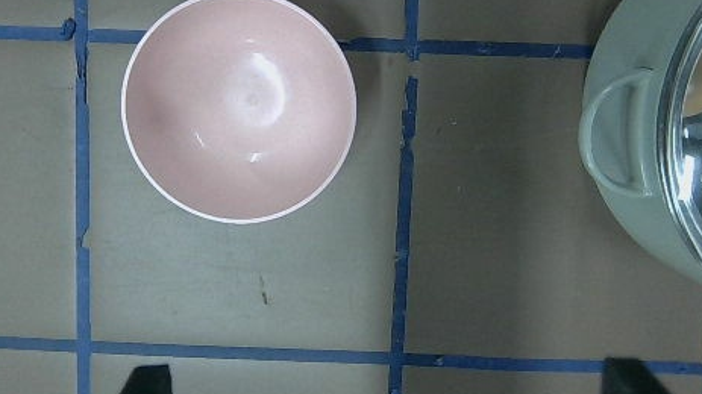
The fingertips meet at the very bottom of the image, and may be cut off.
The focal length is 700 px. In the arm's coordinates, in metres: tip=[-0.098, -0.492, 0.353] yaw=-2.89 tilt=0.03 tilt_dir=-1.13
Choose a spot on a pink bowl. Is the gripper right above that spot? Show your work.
Pink bowl: at (240, 94)
Spot straight below the gripper: (351, 167)
Error right in the picture ≈ -0.079 m
Error up in the picture ≈ 0.055 m
Picture right, in the arm's axes = (cos(yaw), sin(yaw)) = (cos(-2.89), sin(-2.89)) = (-0.969, -0.249)
Picture up, in the arm's axes = (-sin(yaw), cos(yaw)) = (0.249, -0.969)
Move = error right · picture right + error up · picture up = -0.079 · (-0.969, -0.249) + 0.055 · (0.249, -0.969) = (0.090, -0.034) m
New position = tip + move = (-0.098, -0.492) + (0.090, -0.034) = (-0.008, -0.526) m
Length of the move = √(0.090² + (-0.034)²) = 0.096 m
Lined up (within 0.02 m)? 0.096 ≥ 0.02, so no
